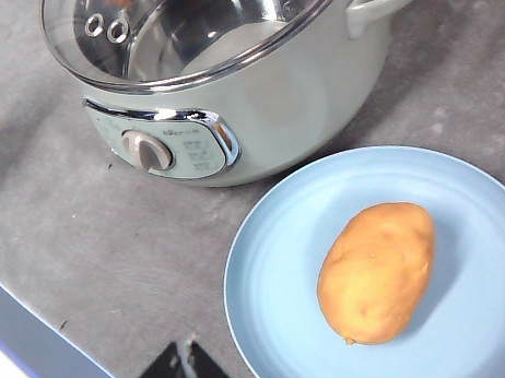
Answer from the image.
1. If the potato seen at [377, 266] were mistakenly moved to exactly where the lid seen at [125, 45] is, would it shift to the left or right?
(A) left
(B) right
(A) left
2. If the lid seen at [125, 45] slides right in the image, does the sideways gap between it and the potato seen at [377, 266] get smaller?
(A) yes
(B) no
(A) yes
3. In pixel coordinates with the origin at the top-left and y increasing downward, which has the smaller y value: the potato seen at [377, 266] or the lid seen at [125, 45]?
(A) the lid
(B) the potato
(A) the lid
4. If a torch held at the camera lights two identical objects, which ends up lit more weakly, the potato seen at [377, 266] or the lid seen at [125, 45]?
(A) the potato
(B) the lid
(B) the lid
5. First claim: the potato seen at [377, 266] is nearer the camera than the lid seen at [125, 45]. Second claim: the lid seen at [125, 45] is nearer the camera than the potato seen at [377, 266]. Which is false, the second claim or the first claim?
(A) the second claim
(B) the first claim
(A) the second claim
